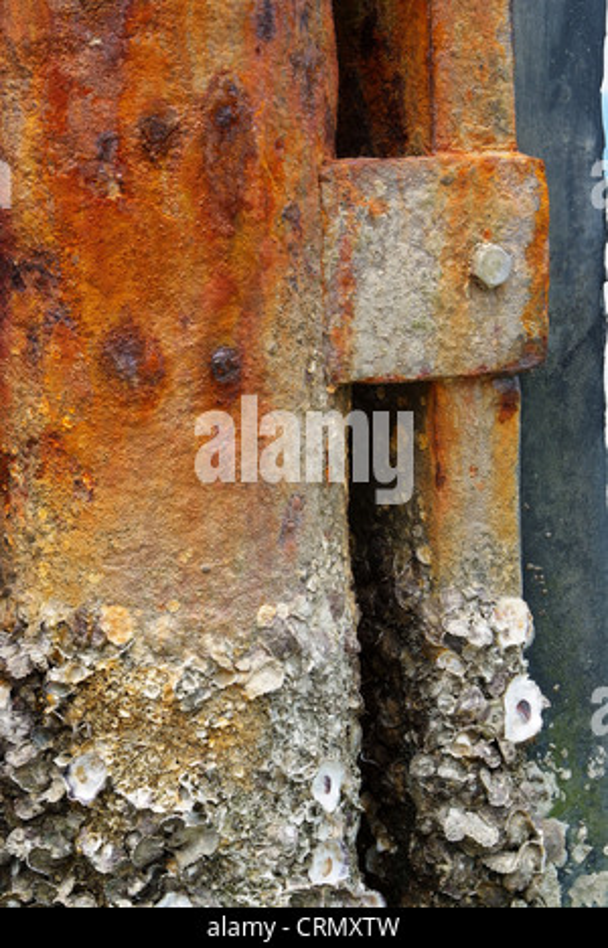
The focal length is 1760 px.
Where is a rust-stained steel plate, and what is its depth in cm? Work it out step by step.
Location: (432, 266)
Edge pixels: (333, 381), (527, 159)
Apparent span = sqrt((527 - 333)^2 + (381 - 159)^2) = 295 px
Physical span ≈ 20.2 cm
Distance from the camera = focal length * physical span / apparent span = 1760 * 20.2 / 295 = 120.5 cm
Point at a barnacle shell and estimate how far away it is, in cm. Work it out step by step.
Location: (523, 709)
Edge pixels: (521, 742), (525, 675)
Apparent span = sqrt((525 - 521)^2 + (742 - 675)^2) = 67 px
Physical span ≈ 4.8 cm
Distance from the camera = focal length * physical span / apparent span = 1760 * 4.8 / 67 = 126.1 cm
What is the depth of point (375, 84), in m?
1.271
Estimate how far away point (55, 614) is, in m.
1.165
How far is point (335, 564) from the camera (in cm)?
121.3
